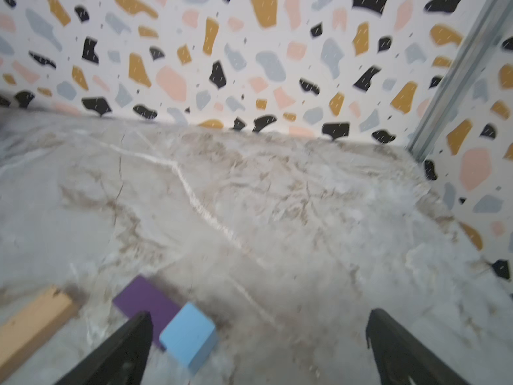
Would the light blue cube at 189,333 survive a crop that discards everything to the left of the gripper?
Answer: no
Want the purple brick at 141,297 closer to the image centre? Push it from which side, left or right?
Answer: left
